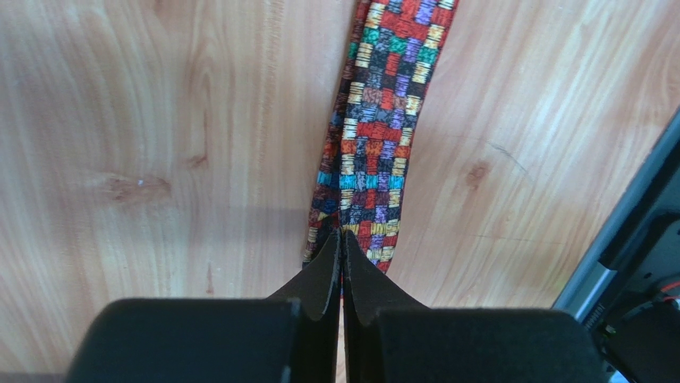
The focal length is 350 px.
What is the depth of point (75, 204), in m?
0.149
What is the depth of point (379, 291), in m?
0.083
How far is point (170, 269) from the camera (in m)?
0.176
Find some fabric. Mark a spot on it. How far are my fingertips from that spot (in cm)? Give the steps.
Where the fingertips would meet: at (343, 239), depth ≈ 14.9 cm
Fabric: at (400, 30), depth ≈ 13.9 cm
Ahead = object depth - fingertip depth = 13.9 - 14.9 = -1.0 cm
Right of the fingertips ≈ 2.3 cm
Down from the fingertips ≈ -8.6 cm
Total distance = sqrt(ahead^2 + right^2 + down^2) = sqrt((-1.0)^2 + 2.3^2 + (-8.6)^2) = 9.0 cm
